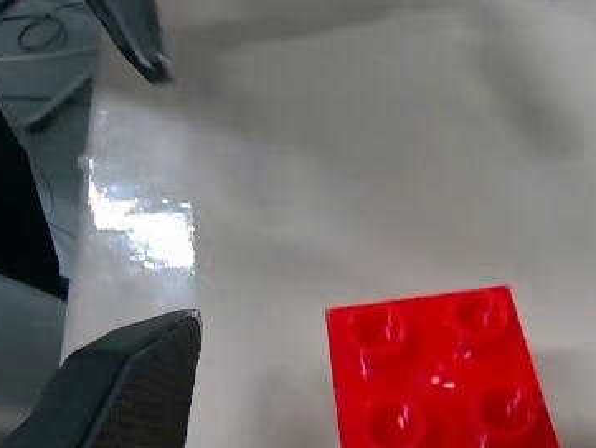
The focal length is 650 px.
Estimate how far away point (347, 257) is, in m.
0.170
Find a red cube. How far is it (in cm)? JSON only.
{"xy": [448, 437], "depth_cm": 10.1}
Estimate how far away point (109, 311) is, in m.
0.160
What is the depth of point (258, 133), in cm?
20.0
